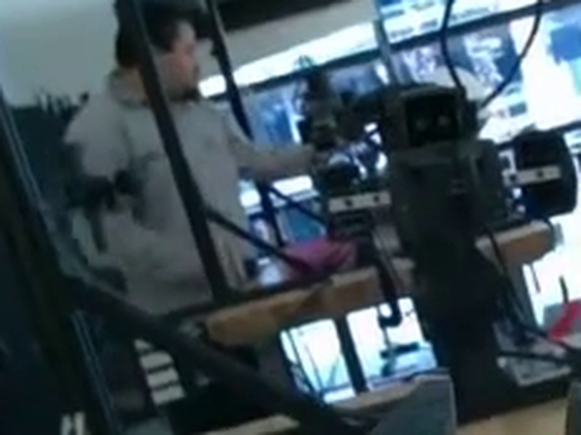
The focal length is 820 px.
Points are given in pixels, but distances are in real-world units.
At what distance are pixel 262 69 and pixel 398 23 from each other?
0.67 meters

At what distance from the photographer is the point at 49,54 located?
10.158 ft

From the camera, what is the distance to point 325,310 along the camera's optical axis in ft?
5.41

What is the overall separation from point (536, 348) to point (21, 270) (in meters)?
0.47

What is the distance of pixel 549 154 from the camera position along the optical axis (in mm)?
604

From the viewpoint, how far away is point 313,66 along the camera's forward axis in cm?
395.8

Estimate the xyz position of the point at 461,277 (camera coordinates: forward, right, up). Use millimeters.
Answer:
(724, 154, -54)

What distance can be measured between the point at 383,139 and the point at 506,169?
0.11 metres

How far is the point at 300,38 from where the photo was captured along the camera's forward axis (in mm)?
3963

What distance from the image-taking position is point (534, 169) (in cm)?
60.0

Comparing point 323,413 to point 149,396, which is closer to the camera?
point 323,413

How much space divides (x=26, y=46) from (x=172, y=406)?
2.48m

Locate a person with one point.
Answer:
(139, 144)

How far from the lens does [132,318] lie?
0.81 metres

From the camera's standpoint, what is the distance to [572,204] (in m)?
0.60

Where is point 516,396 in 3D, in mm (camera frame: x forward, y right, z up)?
(723, 206, -163)

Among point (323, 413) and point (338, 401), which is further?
point (338, 401)
